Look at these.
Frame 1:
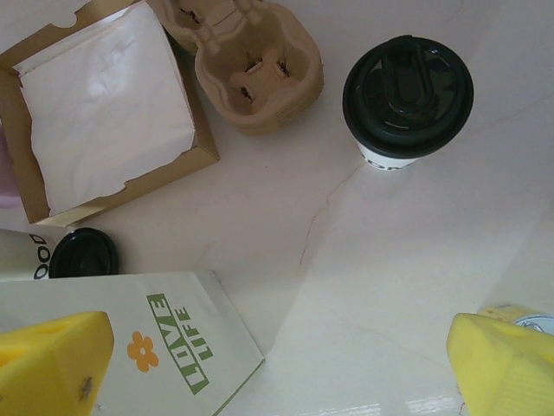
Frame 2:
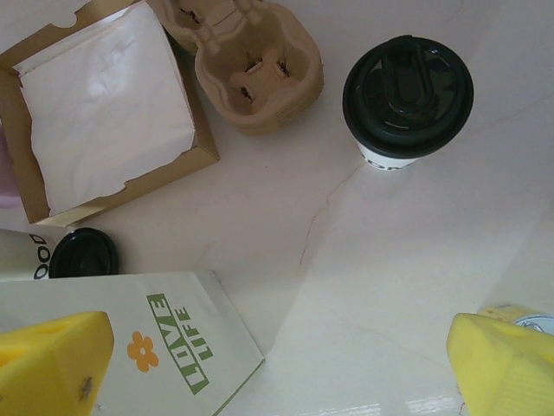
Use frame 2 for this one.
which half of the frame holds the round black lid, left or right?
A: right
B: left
A
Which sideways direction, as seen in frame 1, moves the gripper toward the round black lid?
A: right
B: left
A
